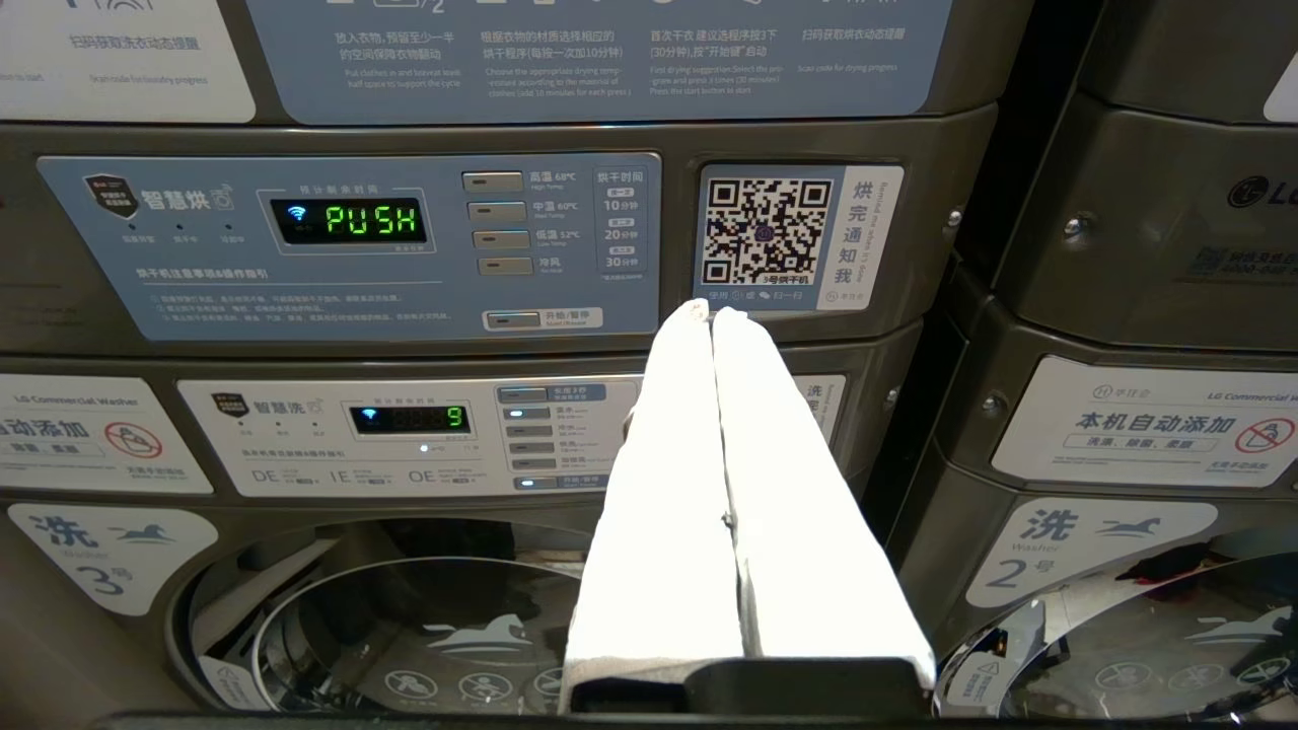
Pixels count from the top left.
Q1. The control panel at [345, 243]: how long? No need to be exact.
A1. About 29 cm

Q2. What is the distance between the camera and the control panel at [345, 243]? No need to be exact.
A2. About 33 cm

